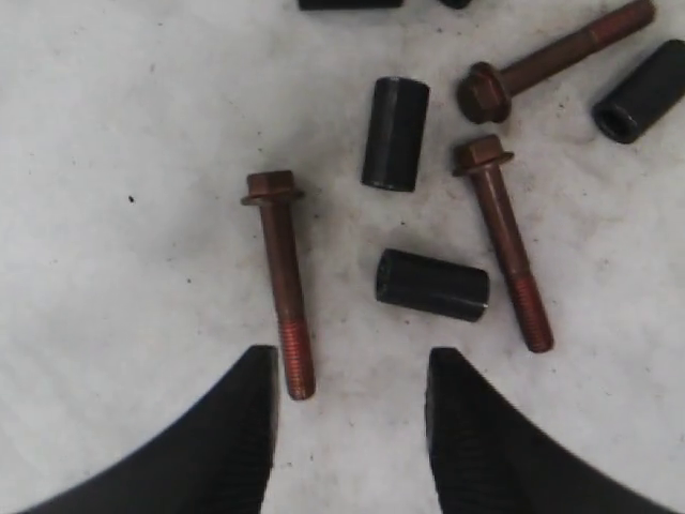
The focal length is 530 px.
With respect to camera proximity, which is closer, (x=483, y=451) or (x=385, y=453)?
(x=483, y=451)

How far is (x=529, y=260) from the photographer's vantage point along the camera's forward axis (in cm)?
19.0

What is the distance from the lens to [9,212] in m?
0.175

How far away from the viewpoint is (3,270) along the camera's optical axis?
0.176 meters

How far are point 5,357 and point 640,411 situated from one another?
22.4cm

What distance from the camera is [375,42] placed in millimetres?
182

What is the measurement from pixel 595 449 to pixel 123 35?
0.220m

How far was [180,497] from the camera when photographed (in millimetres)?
62

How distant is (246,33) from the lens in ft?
0.584

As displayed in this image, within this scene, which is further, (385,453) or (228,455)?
(385,453)

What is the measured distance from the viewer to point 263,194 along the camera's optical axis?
165 mm

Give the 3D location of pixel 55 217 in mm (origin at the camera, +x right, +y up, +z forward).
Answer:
(-95, 5, 176)

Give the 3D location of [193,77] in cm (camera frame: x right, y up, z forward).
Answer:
(-5.0, 5.2, 17.7)

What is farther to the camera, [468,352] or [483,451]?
[468,352]

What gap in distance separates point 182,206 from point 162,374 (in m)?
0.058

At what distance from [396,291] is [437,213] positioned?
0.114ft

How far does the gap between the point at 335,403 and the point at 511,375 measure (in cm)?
6.4

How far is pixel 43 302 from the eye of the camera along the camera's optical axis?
177mm

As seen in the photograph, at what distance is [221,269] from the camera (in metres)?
0.181

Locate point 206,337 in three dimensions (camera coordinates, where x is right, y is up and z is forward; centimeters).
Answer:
(-4.7, -3.6, 18.2)
